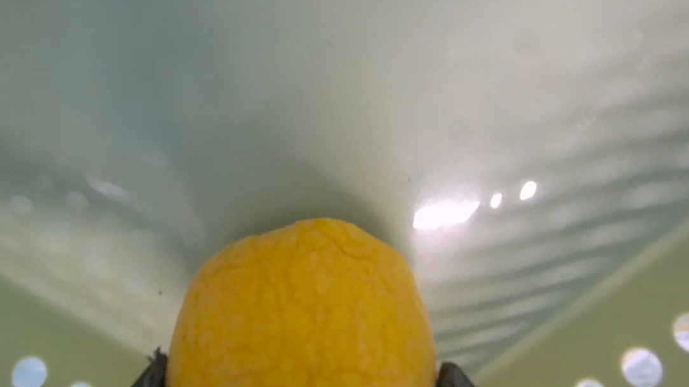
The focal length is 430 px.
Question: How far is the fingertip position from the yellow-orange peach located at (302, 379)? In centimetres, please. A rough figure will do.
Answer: 2 cm.

